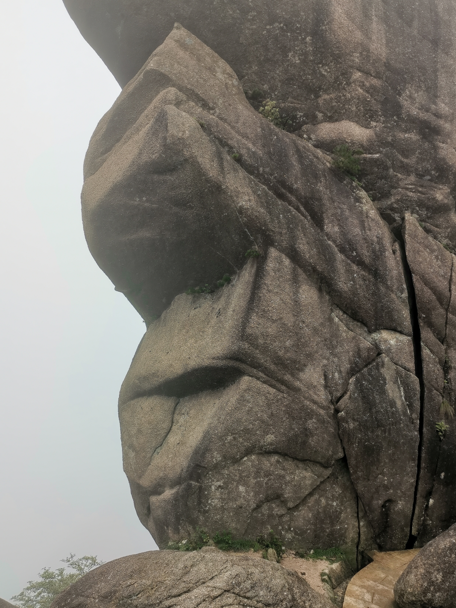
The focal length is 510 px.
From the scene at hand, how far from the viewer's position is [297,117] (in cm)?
1752

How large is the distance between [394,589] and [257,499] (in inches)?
138

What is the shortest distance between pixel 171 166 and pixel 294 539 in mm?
10175

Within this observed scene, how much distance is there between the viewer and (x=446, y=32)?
60.5ft

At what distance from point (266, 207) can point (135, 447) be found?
814 centimetres

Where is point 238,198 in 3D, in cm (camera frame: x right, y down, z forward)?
(29, -285, 1395)

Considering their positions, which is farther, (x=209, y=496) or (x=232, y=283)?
(x=232, y=283)

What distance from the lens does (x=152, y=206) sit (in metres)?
14.9

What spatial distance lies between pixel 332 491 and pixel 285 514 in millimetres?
1385

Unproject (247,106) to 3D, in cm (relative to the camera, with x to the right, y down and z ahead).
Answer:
(61, -626, 1632)

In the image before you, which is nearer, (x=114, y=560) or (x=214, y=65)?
(x=114, y=560)

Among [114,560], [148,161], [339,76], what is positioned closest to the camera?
[114,560]

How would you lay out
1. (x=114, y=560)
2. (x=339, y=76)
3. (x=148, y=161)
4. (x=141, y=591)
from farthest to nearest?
(x=339, y=76) > (x=148, y=161) > (x=114, y=560) > (x=141, y=591)

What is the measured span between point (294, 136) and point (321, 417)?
885 centimetres

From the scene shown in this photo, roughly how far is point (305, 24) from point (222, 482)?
15136 millimetres

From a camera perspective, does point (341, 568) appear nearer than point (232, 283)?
Yes

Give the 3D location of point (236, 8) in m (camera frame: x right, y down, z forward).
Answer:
(0.30, -10.09, 17.65)

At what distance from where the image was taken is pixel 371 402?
13309 millimetres

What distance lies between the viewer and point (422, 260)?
1525cm

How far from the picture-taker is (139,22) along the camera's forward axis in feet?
58.7

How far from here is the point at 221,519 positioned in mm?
12257

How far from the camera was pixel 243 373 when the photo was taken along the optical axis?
43.2 ft

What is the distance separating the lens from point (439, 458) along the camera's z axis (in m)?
13.2
